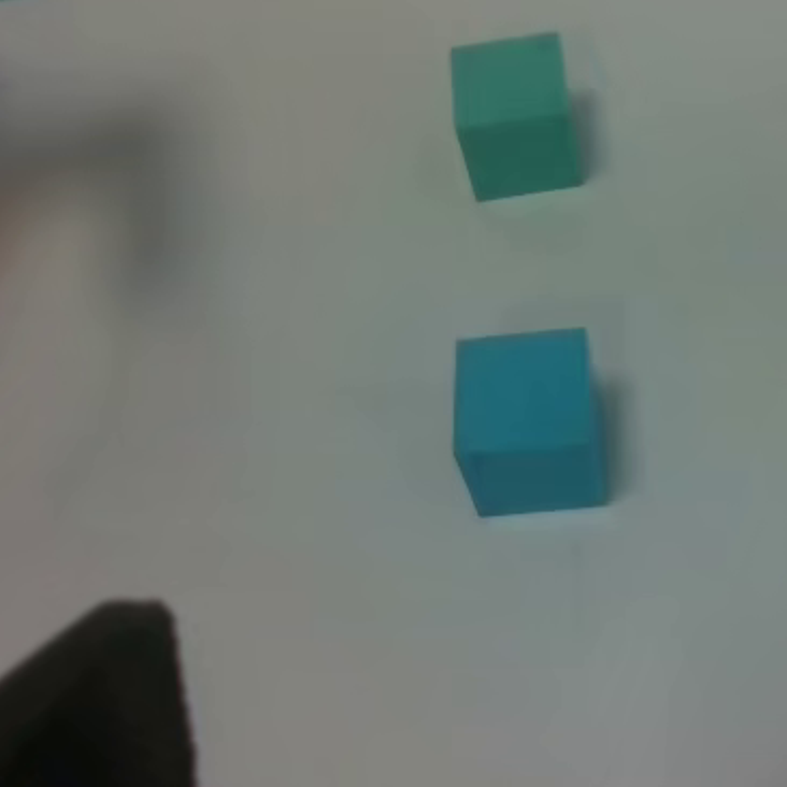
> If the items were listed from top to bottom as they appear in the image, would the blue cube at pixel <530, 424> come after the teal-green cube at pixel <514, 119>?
yes
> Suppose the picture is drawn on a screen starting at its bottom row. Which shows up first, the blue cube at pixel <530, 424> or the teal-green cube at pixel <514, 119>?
the blue cube
